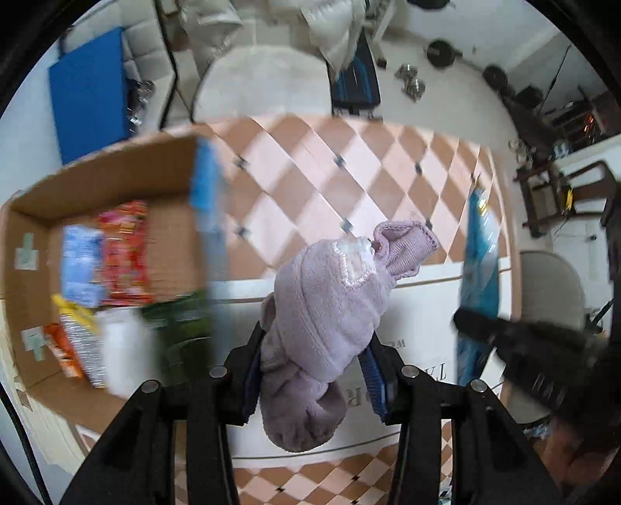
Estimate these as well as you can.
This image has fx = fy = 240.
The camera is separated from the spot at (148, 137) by 23.5 cm.
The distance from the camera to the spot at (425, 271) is 29.3 cm.
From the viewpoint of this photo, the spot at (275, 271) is 26.1 cm away.
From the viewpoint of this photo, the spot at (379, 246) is 9.6 cm away.
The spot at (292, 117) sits 26.9 cm from the camera.
